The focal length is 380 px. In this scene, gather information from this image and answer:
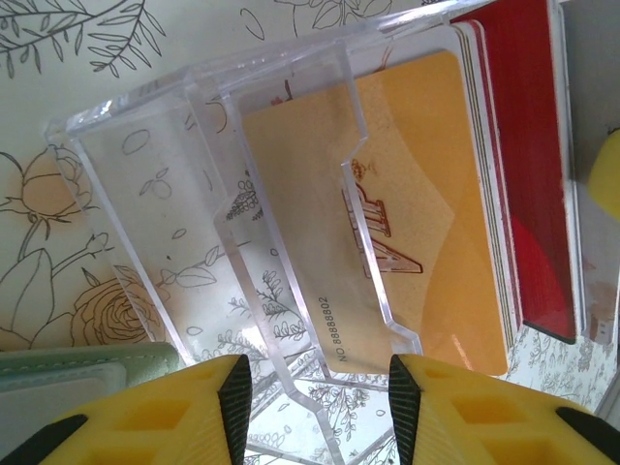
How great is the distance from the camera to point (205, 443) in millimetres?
60

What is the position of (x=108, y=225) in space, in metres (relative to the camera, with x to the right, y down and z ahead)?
(-0.054, -0.002, 0.099)

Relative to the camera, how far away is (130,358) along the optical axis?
9.9 cm

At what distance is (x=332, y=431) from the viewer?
159 millimetres

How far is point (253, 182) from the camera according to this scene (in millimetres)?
126

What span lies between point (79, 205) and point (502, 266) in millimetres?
109

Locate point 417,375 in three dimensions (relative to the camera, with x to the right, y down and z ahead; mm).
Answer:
(21, 29, 76)

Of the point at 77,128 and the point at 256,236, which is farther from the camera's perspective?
the point at 256,236

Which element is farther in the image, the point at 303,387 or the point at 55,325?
the point at 303,387

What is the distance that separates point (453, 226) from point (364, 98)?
0.124 feet

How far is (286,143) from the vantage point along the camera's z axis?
0.310 feet

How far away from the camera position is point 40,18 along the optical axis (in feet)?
0.284

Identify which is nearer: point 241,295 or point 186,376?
point 186,376

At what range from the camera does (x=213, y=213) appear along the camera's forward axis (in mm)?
118

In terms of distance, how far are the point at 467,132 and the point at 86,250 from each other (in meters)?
0.097

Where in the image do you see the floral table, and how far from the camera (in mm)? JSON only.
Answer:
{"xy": [58, 58], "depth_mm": 89}

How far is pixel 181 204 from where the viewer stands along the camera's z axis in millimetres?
111

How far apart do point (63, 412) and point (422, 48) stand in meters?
0.113
